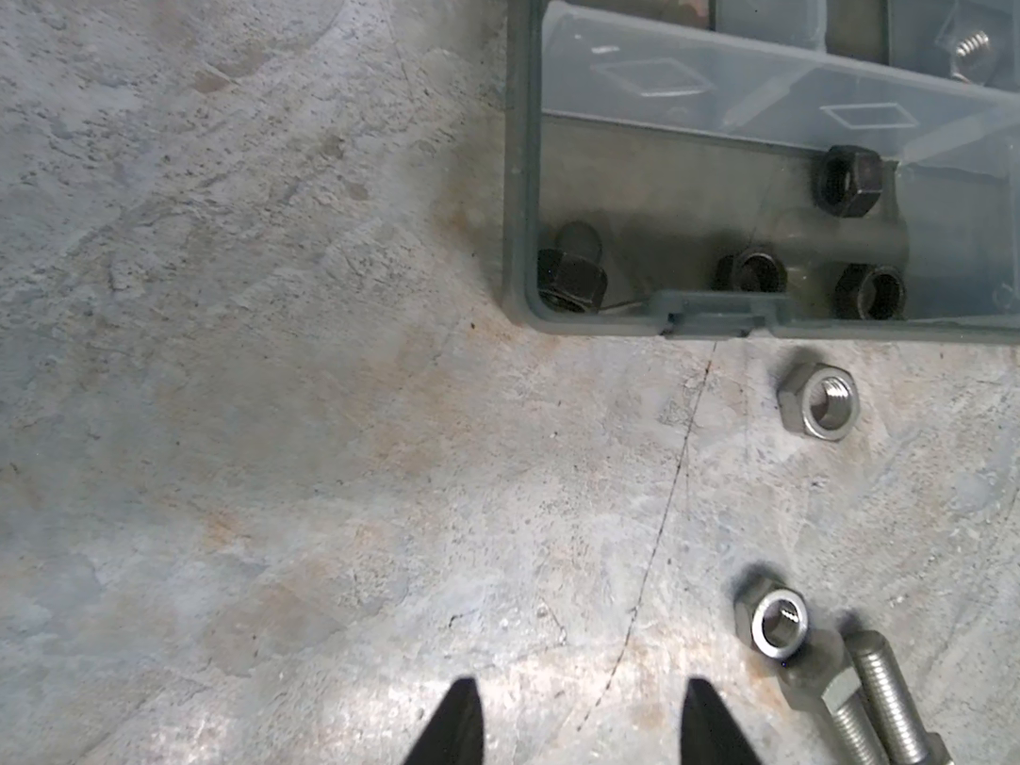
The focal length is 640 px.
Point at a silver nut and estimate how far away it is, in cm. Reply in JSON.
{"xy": [816, 398], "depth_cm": 22.0}
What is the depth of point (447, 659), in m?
0.19
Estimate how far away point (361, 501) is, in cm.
18.1
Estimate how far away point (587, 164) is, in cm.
20.3
